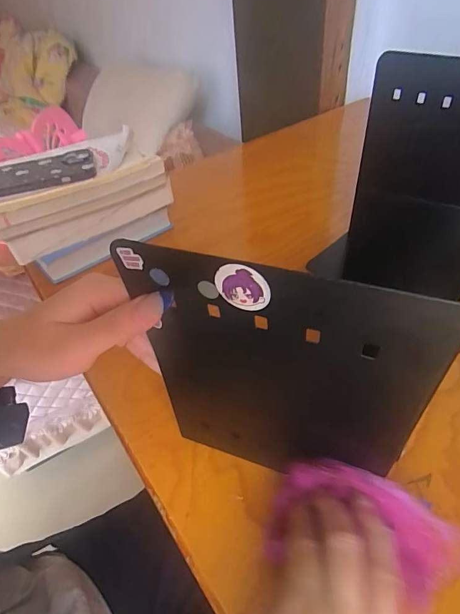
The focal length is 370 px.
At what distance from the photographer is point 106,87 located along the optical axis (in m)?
1.579

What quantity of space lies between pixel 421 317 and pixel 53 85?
217.1 centimetres

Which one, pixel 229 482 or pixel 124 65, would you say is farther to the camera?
pixel 124 65

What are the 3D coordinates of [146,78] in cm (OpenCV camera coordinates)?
(-30.0, -80.9, 143.9)

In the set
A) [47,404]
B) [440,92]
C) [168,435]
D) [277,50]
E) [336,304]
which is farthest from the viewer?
[277,50]

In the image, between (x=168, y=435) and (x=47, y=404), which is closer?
(x=168, y=435)

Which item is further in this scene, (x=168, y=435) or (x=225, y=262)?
(x=168, y=435)

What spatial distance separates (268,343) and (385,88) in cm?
32.6

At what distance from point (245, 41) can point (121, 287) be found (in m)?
1.173

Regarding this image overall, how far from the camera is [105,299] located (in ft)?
0.650

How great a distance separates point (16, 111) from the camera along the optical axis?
1.791 m

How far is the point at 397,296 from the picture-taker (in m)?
0.124

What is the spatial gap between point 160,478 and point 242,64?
123.8 cm

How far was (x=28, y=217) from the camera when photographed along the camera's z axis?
0.418 metres

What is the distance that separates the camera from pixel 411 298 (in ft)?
0.402

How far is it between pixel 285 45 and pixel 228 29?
6.75 inches

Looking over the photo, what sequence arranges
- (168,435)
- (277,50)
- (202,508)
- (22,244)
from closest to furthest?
(202,508) → (168,435) → (22,244) → (277,50)

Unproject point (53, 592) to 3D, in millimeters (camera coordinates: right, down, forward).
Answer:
(-158, 257, 308)

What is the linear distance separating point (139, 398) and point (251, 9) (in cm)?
109.6

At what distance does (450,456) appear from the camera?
263mm

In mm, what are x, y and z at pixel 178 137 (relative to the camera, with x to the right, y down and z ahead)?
(-129, -417, 987)

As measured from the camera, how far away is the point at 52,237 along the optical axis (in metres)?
0.451

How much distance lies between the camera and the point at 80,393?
0.949m
